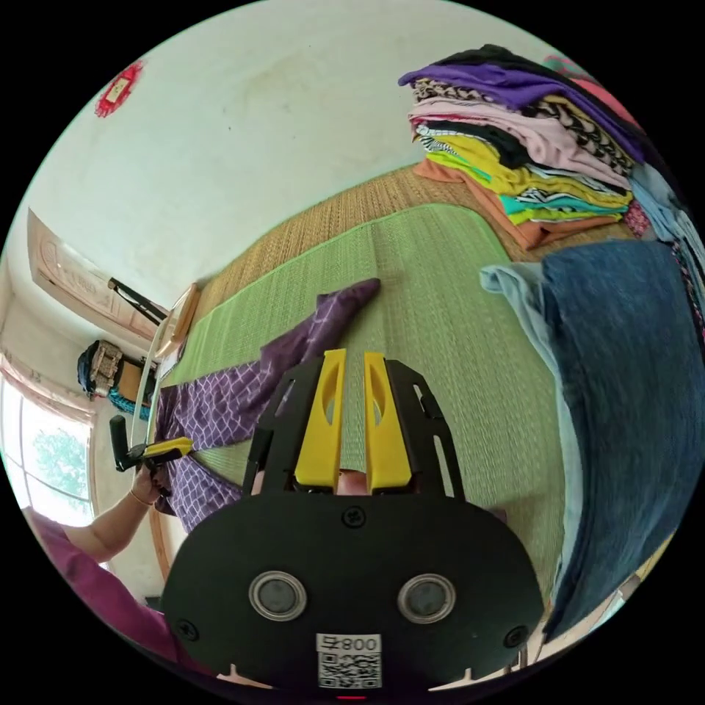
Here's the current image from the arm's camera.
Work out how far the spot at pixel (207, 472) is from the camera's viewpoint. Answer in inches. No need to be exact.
13 in

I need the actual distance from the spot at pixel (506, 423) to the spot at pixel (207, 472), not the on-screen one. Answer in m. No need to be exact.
0.54 m

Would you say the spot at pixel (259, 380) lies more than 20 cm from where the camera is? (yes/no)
yes

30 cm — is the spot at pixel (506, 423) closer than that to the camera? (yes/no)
yes

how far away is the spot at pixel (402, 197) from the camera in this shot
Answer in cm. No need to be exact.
38 cm

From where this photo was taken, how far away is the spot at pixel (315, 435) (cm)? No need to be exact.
7 cm

